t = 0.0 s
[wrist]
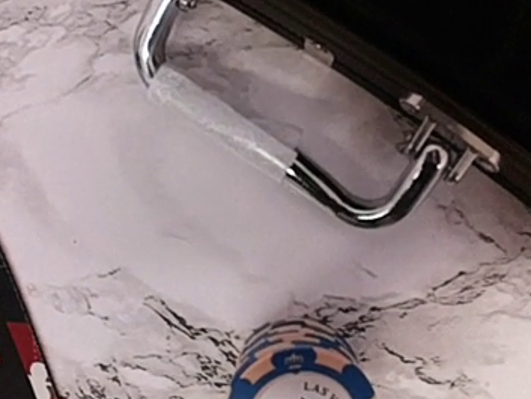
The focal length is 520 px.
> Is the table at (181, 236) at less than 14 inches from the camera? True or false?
true
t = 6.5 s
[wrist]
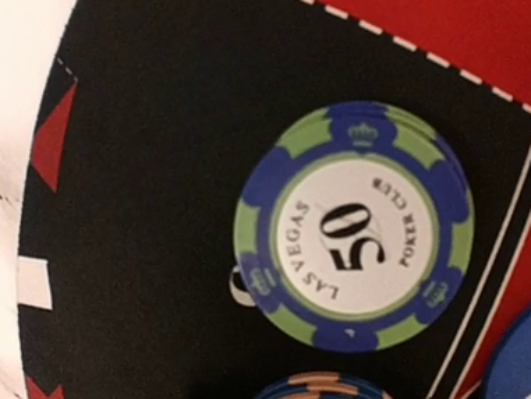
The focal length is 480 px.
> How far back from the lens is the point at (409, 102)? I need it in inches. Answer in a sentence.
In camera coordinates, the point at (409, 102) has a depth of 3.6 inches.
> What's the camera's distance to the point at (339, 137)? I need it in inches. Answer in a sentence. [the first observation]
Along the camera's viewing axis, the point at (339, 137) is 6.6 inches out.
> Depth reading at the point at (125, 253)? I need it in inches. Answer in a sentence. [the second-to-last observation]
The point at (125, 253) is at a depth of 6.7 inches.
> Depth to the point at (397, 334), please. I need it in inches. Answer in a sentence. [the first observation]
From where the picture was taken, the point at (397, 334) is about 6.5 inches away.
